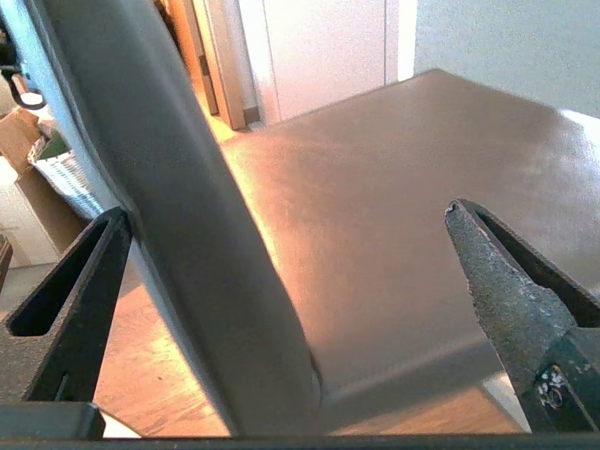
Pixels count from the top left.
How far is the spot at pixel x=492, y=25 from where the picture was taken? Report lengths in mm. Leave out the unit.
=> 755
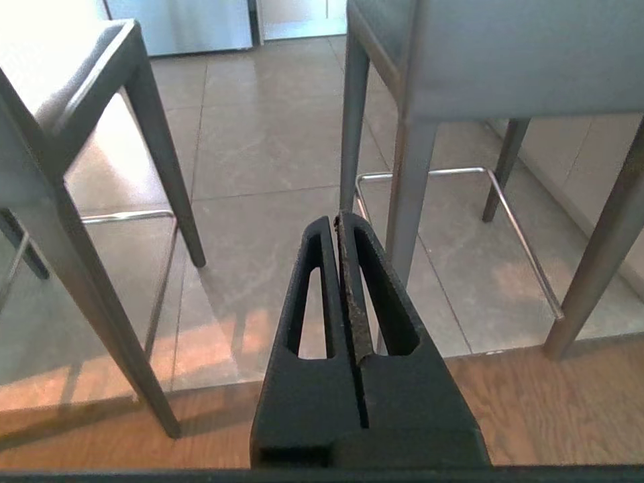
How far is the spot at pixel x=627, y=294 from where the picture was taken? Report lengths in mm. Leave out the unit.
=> 967
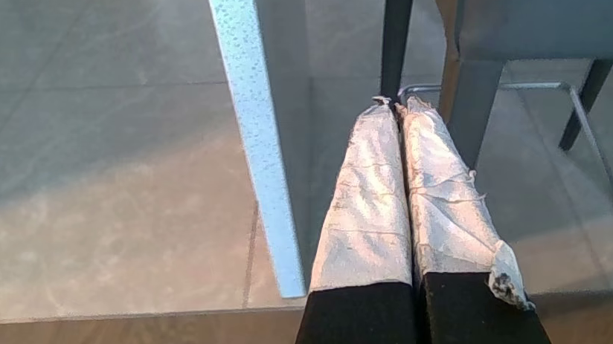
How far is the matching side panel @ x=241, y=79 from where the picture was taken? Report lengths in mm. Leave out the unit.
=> 471
